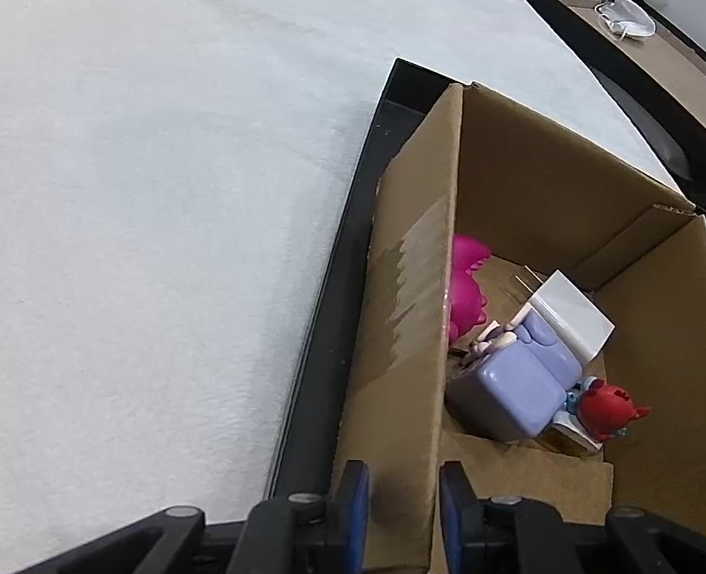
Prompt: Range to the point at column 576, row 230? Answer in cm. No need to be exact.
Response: 28 cm

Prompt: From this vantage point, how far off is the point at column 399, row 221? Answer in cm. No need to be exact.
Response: 22 cm

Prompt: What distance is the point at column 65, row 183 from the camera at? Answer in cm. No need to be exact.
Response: 26 cm

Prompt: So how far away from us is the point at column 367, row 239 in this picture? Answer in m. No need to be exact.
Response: 0.29 m

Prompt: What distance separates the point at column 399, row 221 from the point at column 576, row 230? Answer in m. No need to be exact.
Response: 0.12 m

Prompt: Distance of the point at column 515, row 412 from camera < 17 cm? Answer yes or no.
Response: No

